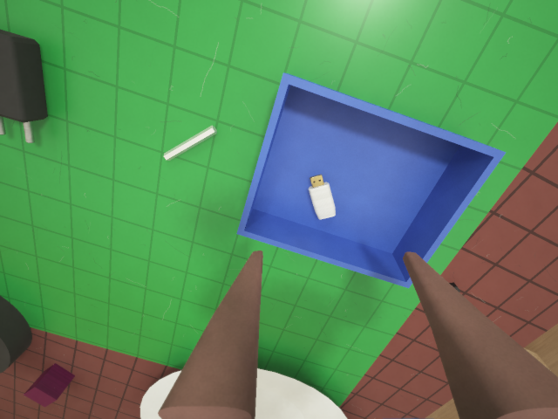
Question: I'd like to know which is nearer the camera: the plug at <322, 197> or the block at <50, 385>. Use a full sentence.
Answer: Between the plug at <322, 197> and the block at <50, 385>, the one more in the foreground is the plug.

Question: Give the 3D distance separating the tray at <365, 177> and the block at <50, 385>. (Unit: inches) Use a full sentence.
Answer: The estimated distance from the block at <50, 385> to the tray at <365, 177> is 15.1 in.

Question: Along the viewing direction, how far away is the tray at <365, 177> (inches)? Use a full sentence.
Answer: Measured from the camera, the tray at <365, 177> is 7.0 in away.

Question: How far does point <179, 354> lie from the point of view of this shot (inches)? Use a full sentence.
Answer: In this image, the depth of point <179, 354> is roughly 11.0 in.

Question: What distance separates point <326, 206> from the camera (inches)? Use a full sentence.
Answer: Seen from the camera, point <326, 206> lies at a depth of 7.2 in.

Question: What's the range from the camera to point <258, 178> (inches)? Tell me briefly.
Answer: Point <258, 178> is at a depth of 5.9 in.

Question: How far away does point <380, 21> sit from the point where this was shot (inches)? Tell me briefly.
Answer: The range from the camera to point <380, 21> is 5.6 in.

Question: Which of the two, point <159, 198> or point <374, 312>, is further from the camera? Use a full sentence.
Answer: Of point <159, 198> and point <374, 312>, the more distant from the viewpoint is point <374, 312>.

